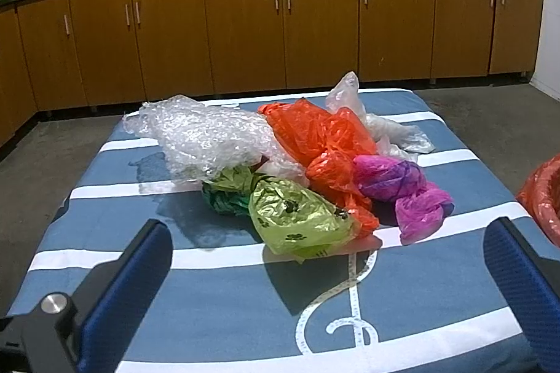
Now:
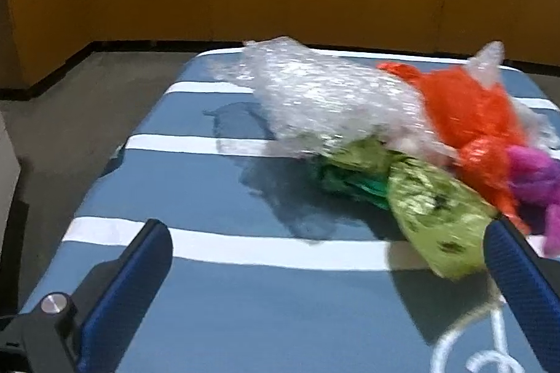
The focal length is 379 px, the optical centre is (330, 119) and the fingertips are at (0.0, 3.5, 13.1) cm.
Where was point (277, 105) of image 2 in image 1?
[167, 149]
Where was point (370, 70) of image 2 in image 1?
[241, 113]
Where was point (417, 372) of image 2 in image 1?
[283, 336]
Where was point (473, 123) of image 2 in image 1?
[317, 142]
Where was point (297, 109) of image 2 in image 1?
[182, 150]
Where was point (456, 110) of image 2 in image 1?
[301, 134]
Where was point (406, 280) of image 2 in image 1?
[276, 269]
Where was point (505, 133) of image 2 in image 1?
[352, 146]
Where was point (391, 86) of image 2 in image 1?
[253, 124]
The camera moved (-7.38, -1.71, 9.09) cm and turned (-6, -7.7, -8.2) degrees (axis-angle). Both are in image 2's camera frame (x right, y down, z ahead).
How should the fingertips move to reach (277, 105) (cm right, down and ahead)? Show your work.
Match in image 1: (167, 149)
Lens distortion: too large to triangulate
Depth ≈ 28.4 cm
Right of the camera = (x − centre x) × depth ÷ focal length = (277 − 330) × 28.4 ÷ 379 = -4.0 cm
Down from the camera = (y − centre y) × depth ÷ focal length = (105 − 119) × 28.4 ÷ 379 = -1.0 cm
Offset = (right, down, depth) − fingertips = (-4.0, -1.0, 28.4) − (0.0, 3.5, 13.1) = (-4.0, -4.5, 15.3) cm
Is that point where the fingertips would close? no
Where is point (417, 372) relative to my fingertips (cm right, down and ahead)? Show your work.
Match in image 1: (283, 336)
Lens distortion: too large to triangulate
Depth ≈ 18.5 cm
Right of the camera ≈ 5.2 cm
Down from the camera ≈ 15.1 cm
Offset = (right, down, depth) − fingertips = (5.2, 15.1, 18.5) − (0.0, 3.5, 13.1) = (5.2, 11.6, 5.4) cm
Is that point where the fingertips would close? no
